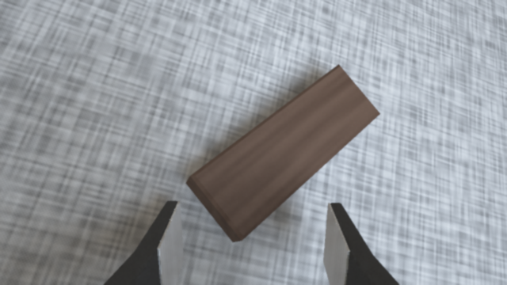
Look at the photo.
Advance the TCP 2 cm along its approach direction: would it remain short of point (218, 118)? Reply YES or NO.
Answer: YES
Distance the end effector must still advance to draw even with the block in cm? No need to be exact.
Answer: 2
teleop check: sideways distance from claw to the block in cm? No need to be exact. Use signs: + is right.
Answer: 1
